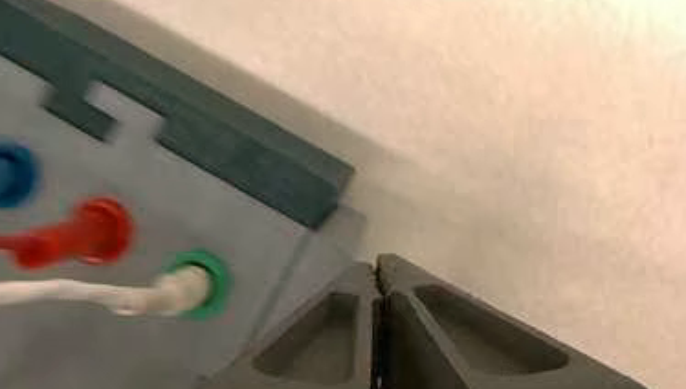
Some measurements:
Which is nearest the camera out of pixel <606, 125> and pixel <24, 140>?
[A] pixel <606, 125> [B] pixel <24, 140>
[B]
Tell me the distance from the viewpoint to pixel <230, 175>.
[A] 101 mm [B] 259 mm [C] 415 mm [D] 161 mm
[D]
At what distance from the camera does pixel <442, 386> appear?
[A] 45 mm [B] 95 mm [C] 21 mm
[B]
I need the actual distance from pixel <230, 175> to pixel <191, 252>, not the on-screen one. Measure in mm.
18 mm
What depth would a depth sensor at the camera report for pixel <191, 252>?
[A] 1055 mm [B] 303 mm [C] 566 mm [D] 163 mm
[D]
